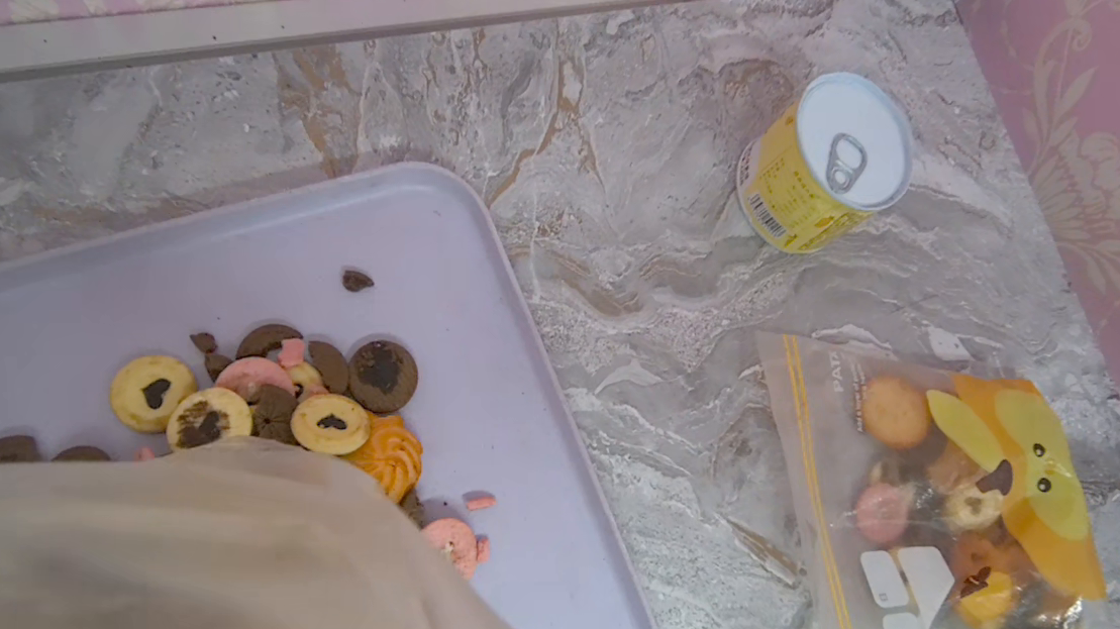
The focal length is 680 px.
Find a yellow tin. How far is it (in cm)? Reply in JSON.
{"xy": [824, 167], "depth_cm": 35.5}
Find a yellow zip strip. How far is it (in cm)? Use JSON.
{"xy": [797, 382], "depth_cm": 37.6}
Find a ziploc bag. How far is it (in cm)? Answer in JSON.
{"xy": [925, 452], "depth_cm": 38.5}
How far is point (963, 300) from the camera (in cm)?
45.3
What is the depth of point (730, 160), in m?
0.411
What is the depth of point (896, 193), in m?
0.367
